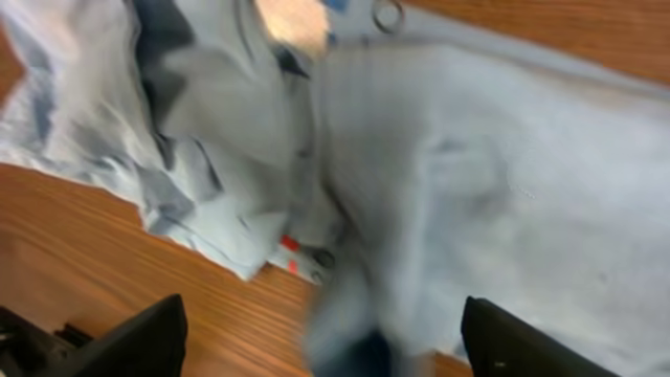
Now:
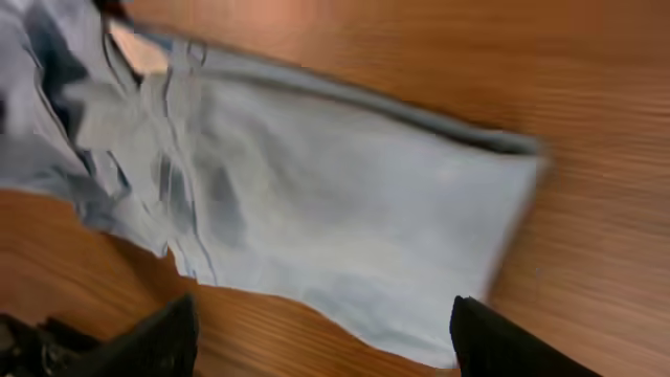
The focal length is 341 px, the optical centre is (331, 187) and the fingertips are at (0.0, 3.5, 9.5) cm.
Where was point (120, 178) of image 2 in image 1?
[211, 178]
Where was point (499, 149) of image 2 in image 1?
out of view
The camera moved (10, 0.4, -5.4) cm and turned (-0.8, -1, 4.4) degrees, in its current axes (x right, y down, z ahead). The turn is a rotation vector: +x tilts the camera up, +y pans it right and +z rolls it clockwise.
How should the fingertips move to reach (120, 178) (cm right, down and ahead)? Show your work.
Match in image 1: (211, 178)
Lens distortion: small
Corrected for the turn = (211, 178) rotated by (0.8, 1, -4.4) degrees = (217, 182)
Disparity in x = 217 − 120 = 97 px
Pixels from centre = 217 − 331 = -114 px
Depth = (focal length × move right − pixels from centre × move ahead) / disparity = (341 × 10 − (-114) × (-5.4)) / 97 = (3410 − 615.6) / 97 = 2794.4 / 97 = 28.8 cm
Right of the camera ≈ -18.0 cm
Down from the camera ≈ -0.7 cm
Offset = (right, down, depth) − fingertips = (-18.0, -0.7, 28.8) − (0.0, 3.5, 9.5) = (-18.0, -4.2, 19.3) cm
Between the fingers? no
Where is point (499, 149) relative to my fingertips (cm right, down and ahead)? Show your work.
Match in image 1: out of view, so can't triangulate
Depth by eye ≈ 17.1 cm
Right of the camera = (x − centre x) × depth / focal length = (499 − 331) × 17.1 / 341 = 8.4 cm
Down from the camera = (y − centre y) × depth / focal length = (149 − 187) × 17.1 / 341 = -1.9 cm
Offset = (right, down, depth) − fingertips = (8.4, -1.9, 17.1) − (0.0, 3.5, 9.5) = (8.4, -5.4, 7.6) cm
Between the fingers? no
